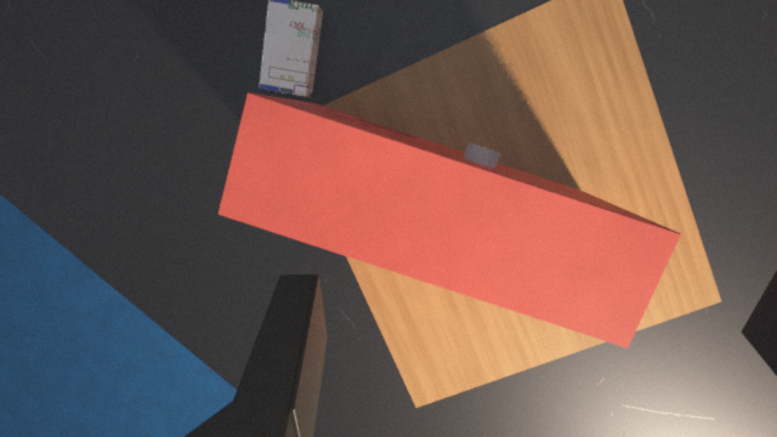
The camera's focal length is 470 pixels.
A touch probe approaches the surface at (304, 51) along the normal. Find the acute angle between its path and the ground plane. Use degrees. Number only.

88

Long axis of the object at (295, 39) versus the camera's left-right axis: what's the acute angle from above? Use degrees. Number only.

80

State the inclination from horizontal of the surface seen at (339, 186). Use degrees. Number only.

0

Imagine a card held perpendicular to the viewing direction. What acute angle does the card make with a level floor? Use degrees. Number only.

12

